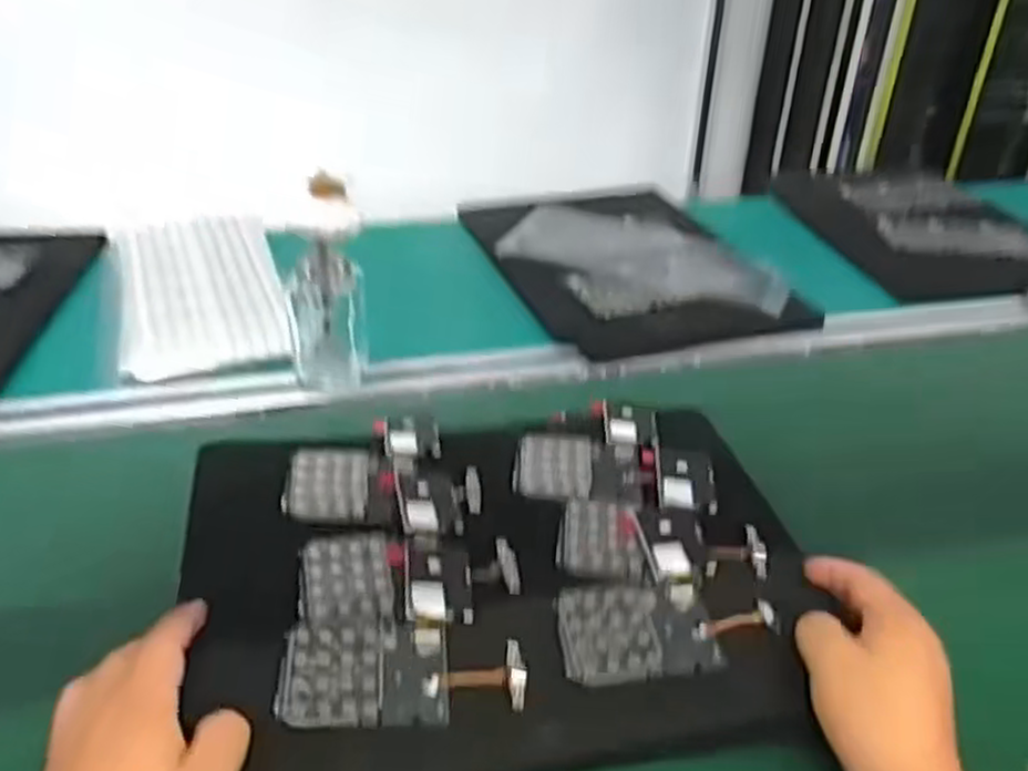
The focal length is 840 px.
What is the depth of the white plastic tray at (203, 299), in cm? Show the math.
Edge pixels: (119, 303), (285, 303)
Physical size ≈ 15.2 cm
Apparent size = 285 − 119 = 166 px
Distance = focal length × physical size / apparent size = 840 × 15.2 / 166 = 76.9 cm
